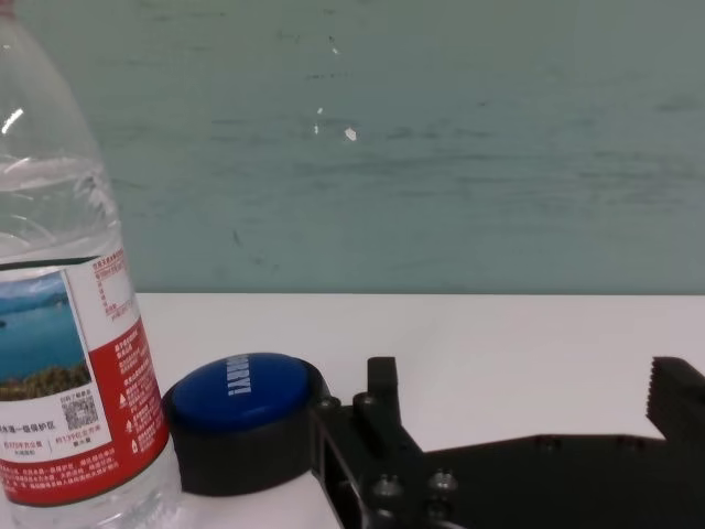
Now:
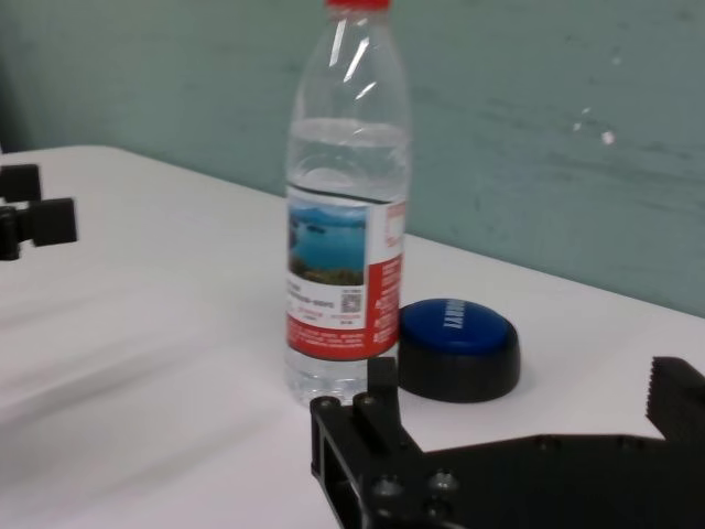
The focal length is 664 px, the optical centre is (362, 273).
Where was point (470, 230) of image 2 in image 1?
[238, 270]
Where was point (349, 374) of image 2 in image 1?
[115, 508]
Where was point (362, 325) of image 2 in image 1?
[108, 437]
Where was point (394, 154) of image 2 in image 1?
[81, 191]
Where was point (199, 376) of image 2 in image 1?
out of view
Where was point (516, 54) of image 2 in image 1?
[227, 65]
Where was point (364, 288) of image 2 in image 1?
[93, 385]
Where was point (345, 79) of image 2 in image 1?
out of view
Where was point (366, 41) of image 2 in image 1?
out of view
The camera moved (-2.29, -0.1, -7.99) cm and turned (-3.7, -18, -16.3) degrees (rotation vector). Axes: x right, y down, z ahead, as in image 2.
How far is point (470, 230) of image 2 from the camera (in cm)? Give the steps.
Same point in image 1: (238, 270)
Lens distortion: small
Without the rotation = (238, 270) rotated by (3.7, 18, 16.3) degrees = (458, 223)
Parallax in x = 458 − 470 = -12 px
Pixels from centre = 458 − 362 = 96 px
Depth = (focal length × move right − pixels from centre × move ahead) / parallax = (664 × (-2.29) − 96 × (-7.99)) / (-12) = (-1520.56 − (-767.04)) / (-12) = -753.52 / (-12) = 62.8 cm
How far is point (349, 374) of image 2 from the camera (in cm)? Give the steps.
Same point in image 1: (115, 508)
Lens distortion: small
Without the rotation = (115, 508) rotated by (3.7, 18, 16.3) degrees = (290, 403)
Parallax in x = 290 − 349 = -59 px
Pixels from centre = 290 − 362 = -72 px
Depth = (focal length × move right − pixels from centre × move ahead) / parallax = (664 × (-2.29) − (-72) × (-7.99)) / (-59) = (-1520.56 − 575.28) / (-59) = -2095.84 / (-59) = 35.5 cm
